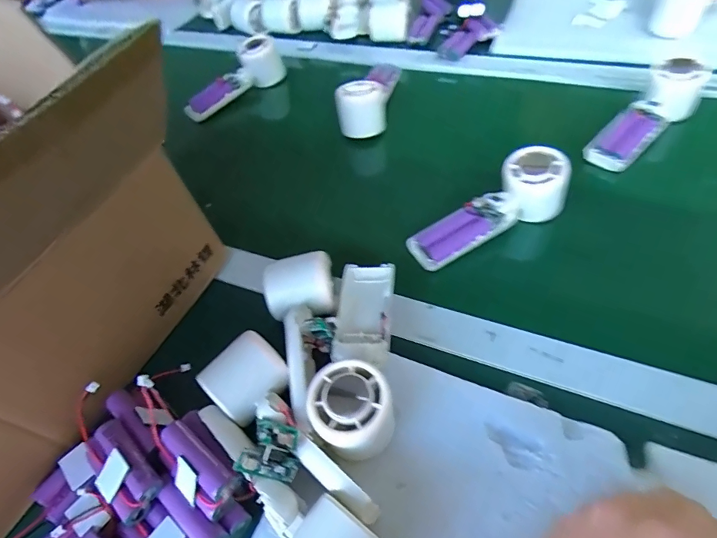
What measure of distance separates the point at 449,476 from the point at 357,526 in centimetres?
7.9

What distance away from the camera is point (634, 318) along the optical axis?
58.3 cm

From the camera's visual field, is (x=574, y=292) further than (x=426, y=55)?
No

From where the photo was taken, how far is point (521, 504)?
0.286 meters

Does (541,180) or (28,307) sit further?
(541,180)

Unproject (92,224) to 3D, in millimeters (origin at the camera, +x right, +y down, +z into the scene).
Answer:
(-187, -32, 307)

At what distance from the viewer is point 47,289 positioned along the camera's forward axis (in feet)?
0.975

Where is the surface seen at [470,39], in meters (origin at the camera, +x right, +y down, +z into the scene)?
(0.173, -0.355, 0.674)

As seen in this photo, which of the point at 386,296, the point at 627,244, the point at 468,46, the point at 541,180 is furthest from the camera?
the point at 468,46

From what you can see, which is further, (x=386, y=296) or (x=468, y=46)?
(x=468, y=46)

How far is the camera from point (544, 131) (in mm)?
842

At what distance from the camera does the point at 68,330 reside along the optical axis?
13.53 inches

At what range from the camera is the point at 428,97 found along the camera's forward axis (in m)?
0.774

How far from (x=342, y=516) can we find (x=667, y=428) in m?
0.236

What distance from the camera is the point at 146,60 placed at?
0.256 metres

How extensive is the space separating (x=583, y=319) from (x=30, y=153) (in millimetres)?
630

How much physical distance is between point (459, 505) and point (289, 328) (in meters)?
0.172

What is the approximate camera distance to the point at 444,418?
0.320 metres

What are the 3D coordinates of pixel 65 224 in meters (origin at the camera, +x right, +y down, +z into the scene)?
(-0.183, -0.028, 0.273)

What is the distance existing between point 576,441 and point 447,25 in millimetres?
672

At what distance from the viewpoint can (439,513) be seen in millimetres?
290

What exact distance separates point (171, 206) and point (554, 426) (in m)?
0.364

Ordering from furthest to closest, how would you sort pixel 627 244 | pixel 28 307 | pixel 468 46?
pixel 468 46 → pixel 627 244 → pixel 28 307
